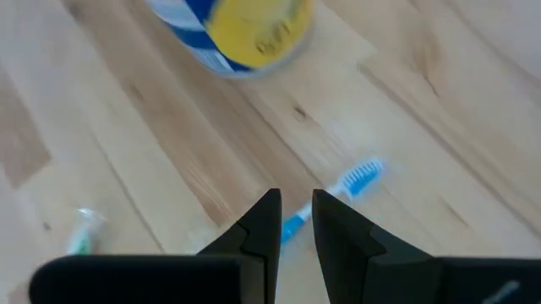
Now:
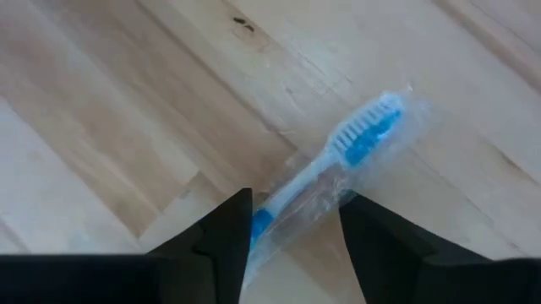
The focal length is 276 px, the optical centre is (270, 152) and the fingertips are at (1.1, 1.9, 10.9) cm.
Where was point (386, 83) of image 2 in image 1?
[376, 151]
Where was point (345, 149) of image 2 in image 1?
[349, 185]
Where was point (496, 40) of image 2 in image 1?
[439, 134]
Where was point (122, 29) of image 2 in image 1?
[232, 109]
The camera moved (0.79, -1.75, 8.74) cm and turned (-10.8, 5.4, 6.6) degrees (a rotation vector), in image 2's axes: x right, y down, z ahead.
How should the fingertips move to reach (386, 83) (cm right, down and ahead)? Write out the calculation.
Match in image 1: (376, 151)
Lens distortion: small
With the camera's turn undone = (376, 151) rotated by (10.8, -5.4, -6.6) degrees = (345, 89)
Shift in x = 345 - 386 = -41 px
Pixels from centre = 345 - 270 = 75 px
Depth = (focal length * move right - pixels from centre * move ahead) / shift = (276 * 0.79 - 75 * 8.74) / (-41) = (218.04 - 655.5) / (-41) = -437.46 / (-41) = 10.7 cm
Right of the camera = (x - centre x) * depth / focal length = (386 - 270) * 10.7 / 276 = 4.5 cm
Down from the camera = (y - centre y) * depth / focal length = (83 - 152) * 10.7 / 276 = -2.7 cm
Offset = (right, down, depth) - fingertips = (4.5, -2.7, 10.7) - (1.1, 1.9, 10.9) = (3.4, -4.6, -0.2) cm
Would closing now pinch that exact spot? no
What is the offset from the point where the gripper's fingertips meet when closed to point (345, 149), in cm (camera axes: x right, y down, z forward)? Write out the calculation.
Match in image 1: (349, 185)
Lens distortion: small
With the camera's turn undone = (349, 185) rotated by (10.8, -5.4, -6.6) degrees = (322, 125)
Shift in y = 125 - 149 = -24 px
Pixels from centre = 125 - 152 = -27 px
Depth = (focal length * move down - pixels from centre * move ahead) / shift = (276 * (-1.75) - (-27) * 8.74) / (-24) = (-483 - (-235.98)) / (-24) = -247.02 / (-24) = 10.3 cm
Right of the camera = (x - centre x) * depth / focal length = (345 - 270) * 10.3 / 276 = 2.8 cm
Down from the camera = (y - centre y) * depth / focal length = (149 - 152) * 10.3 / 276 = -0.1 cm
Offset = (right, down, depth) - fingertips = (2.8, -0.1, 10.3) - (1.1, 1.9, 10.9) = (1.7, -2.0, -0.6) cm
Would closing now pinch that exact spot? no
